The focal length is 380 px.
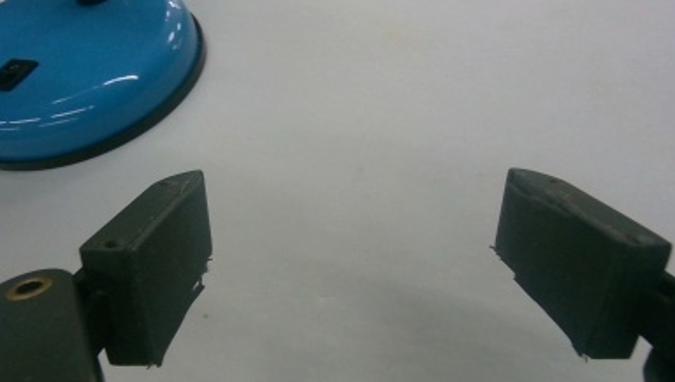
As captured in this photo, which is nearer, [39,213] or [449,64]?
[39,213]

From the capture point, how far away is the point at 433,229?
0.486 feet

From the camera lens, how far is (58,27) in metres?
0.200

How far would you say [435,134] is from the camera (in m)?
0.176

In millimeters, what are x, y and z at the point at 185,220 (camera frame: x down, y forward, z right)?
(6, 81, -33)

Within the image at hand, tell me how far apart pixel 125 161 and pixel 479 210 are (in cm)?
15.8

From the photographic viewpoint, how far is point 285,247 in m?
0.146

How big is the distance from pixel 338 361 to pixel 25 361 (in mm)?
91

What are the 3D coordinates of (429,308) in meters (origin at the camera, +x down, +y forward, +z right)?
(0.040, 0.130, 0.031)

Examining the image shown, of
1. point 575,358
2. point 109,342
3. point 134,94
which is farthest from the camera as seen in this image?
point 134,94

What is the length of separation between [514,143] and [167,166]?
156mm

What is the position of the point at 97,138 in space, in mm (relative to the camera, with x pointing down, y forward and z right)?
(-25, 174, -112)

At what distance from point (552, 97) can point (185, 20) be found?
0.194 m

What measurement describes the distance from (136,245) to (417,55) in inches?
7.25

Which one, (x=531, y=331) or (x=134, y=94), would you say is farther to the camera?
(x=134, y=94)

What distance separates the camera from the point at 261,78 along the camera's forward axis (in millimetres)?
205

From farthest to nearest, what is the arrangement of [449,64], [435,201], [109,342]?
1. [449,64]
2. [435,201]
3. [109,342]

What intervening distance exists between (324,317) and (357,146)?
78 mm

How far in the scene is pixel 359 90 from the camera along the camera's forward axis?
0.195m

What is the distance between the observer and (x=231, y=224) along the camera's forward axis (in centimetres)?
15.3

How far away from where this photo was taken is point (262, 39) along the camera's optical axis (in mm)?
226

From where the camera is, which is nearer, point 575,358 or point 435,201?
point 575,358

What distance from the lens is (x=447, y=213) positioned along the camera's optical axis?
0.497ft
